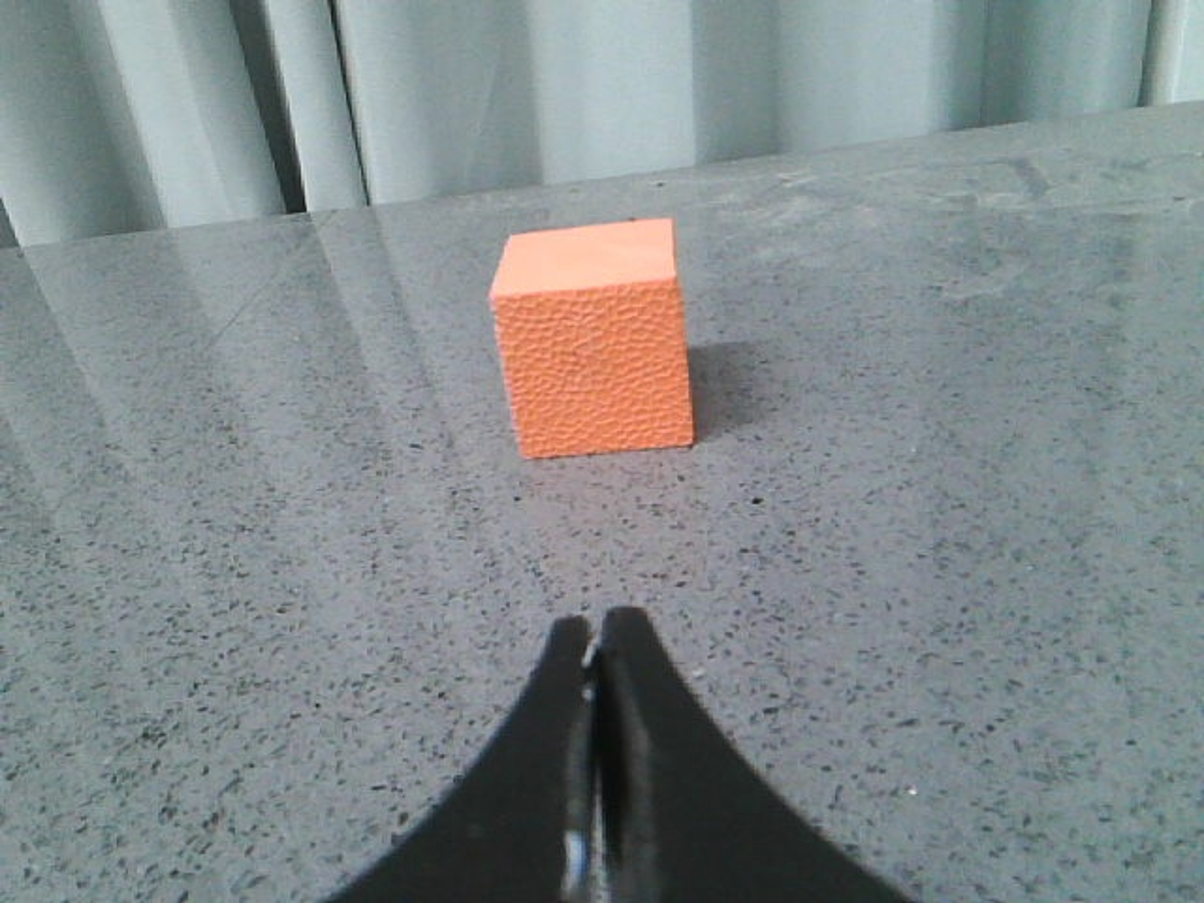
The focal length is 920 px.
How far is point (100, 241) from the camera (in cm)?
65.3
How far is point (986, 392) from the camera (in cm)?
31.5
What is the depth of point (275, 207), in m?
0.661
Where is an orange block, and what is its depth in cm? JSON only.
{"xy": [589, 362], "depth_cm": 29.3}
